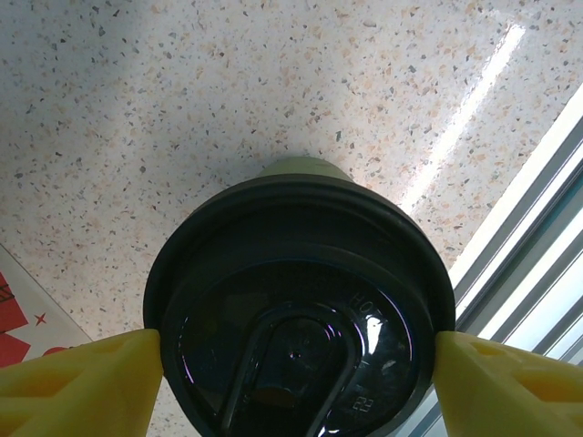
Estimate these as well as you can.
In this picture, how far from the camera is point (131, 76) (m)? About 0.18 m from the camera.
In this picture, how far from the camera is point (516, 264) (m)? About 0.21 m from the camera.
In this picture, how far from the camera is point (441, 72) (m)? About 0.17 m from the camera.
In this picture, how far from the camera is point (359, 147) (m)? About 0.19 m from the camera.
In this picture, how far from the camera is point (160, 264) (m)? About 0.09 m from the camera.
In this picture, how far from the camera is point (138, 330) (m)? About 0.09 m from the camera.
